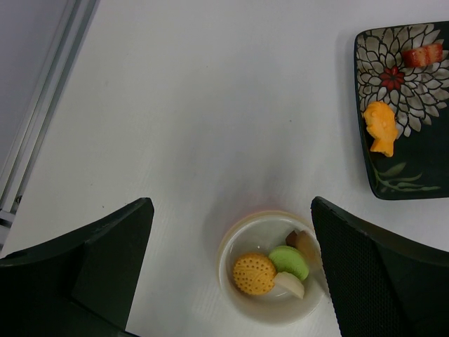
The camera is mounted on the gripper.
The forward offset of the dark floral plate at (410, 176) from the gripper's fingertips along the approach axis is 11 centimetres.
The forward offset of the round cream lunch box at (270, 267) from the gripper's fingertips along the approach axis is 2 centimetres.
The forward offset of the orange biscuit from the gripper's fingertips along the approach axis is 2 centimetres.
